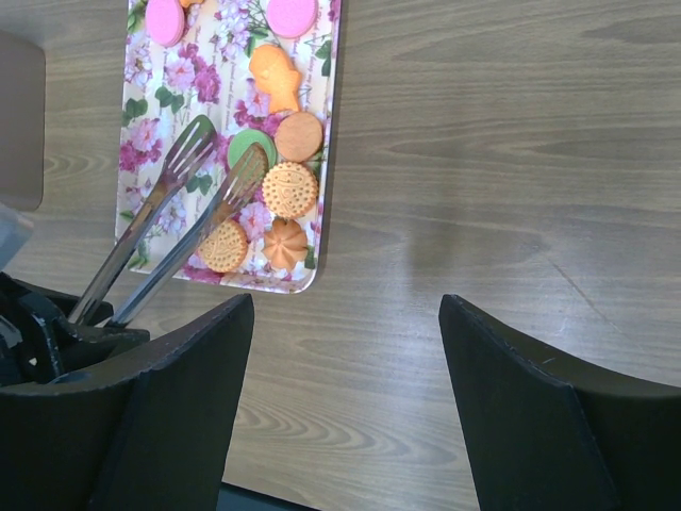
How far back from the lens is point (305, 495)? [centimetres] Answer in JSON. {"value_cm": 37}
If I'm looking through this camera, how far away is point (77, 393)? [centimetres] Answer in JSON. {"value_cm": 6}
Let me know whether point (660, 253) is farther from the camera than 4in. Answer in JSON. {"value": true}
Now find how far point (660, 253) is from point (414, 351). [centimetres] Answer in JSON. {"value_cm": 18}
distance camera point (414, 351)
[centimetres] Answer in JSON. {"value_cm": 33}
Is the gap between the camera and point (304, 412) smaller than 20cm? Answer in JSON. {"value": false}
